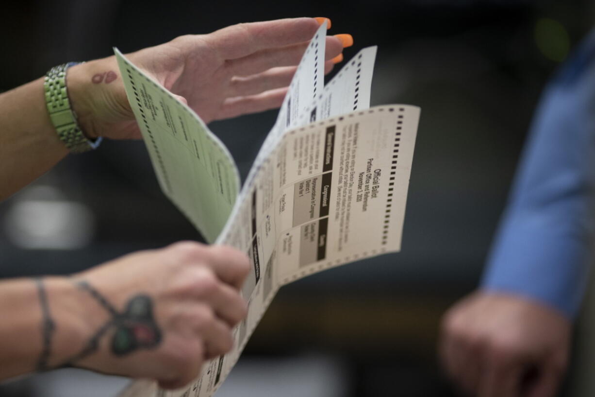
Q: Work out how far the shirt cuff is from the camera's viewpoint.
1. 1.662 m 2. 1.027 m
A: 2. 1.027 m
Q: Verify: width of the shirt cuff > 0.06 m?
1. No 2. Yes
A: 2. Yes
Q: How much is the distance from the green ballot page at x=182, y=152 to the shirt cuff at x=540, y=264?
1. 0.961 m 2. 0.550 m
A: 2. 0.550 m
